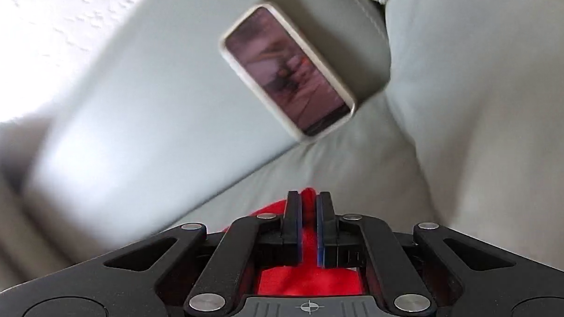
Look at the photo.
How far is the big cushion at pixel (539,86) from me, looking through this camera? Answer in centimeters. 17.4 cm
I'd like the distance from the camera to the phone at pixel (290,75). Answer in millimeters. 364 mm
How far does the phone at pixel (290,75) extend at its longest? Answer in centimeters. 15.6 cm
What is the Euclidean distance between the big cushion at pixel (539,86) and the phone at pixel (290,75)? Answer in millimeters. 249 mm
